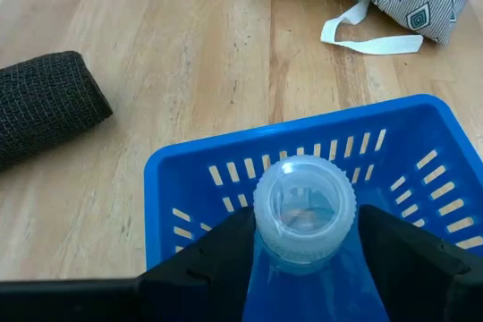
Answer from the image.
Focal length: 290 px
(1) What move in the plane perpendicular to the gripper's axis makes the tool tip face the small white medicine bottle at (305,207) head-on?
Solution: left by 0.2 cm, up by 0.8 cm
